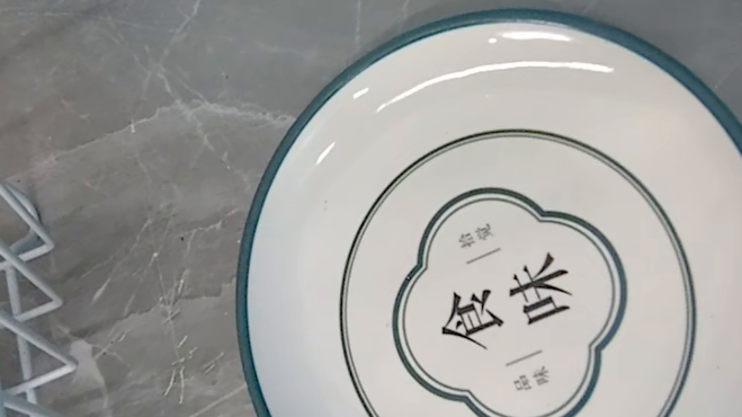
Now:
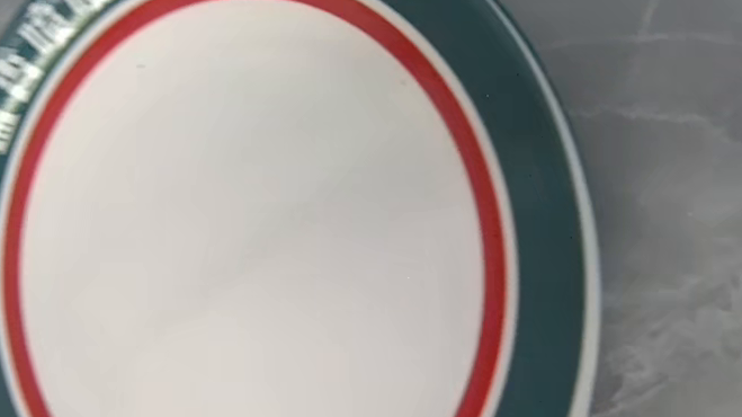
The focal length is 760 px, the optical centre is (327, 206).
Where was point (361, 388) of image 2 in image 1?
[584, 387]
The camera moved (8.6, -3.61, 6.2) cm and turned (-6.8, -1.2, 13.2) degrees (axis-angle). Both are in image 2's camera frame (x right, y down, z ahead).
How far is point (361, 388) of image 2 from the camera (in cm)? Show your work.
Same point in image 1: (584, 387)
Lens distortion: small, but non-square pixels can throw off triangulation
Estimated depth ≈ 18.2 cm
